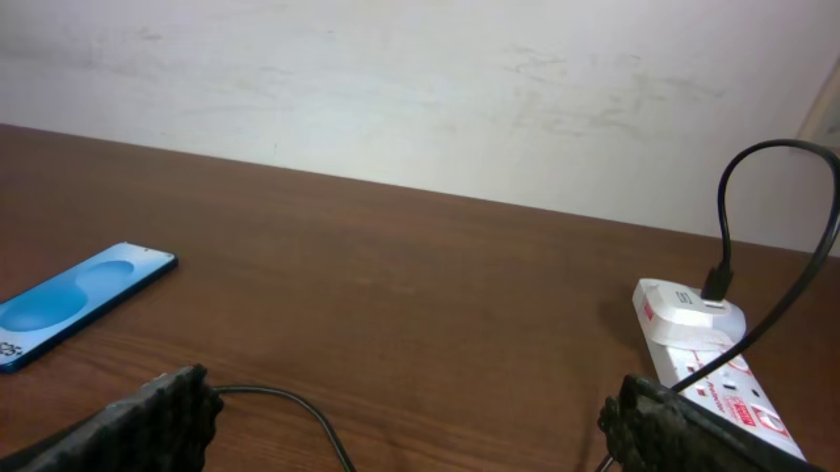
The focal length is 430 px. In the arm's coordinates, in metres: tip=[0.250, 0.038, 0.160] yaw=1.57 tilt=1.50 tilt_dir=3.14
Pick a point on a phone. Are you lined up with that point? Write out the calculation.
Phone: at (45, 315)
Going straight down, the gripper lands: below the image
Error right in the image: about -0.285 m
Error up in the image: about 0.194 m
Image right, in the arm's axes = (cos(yaw), sin(yaw)) = (cos(1.57), sin(1.57)) = (0.001, 1.000)
Image up, in the arm's axes = (-sin(yaw), cos(yaw)) = (-1.000, 0.001)
Move = error right * image right + error up * image up = -0.285 * (0.001, 1.000) + 0.194 * (-1.000, 0.001) = (-0.194, -0.285) m
New position = tip + move = (0.250, 0.038) + (-0.194, -0.285) = (0.056, -0.247) m
Length of the move = sqrt((-0.194)^2 + (-0.285)^2) = 0.345 m
Lined up (within 0.02 m)? 0.345 >= 0.02, so no
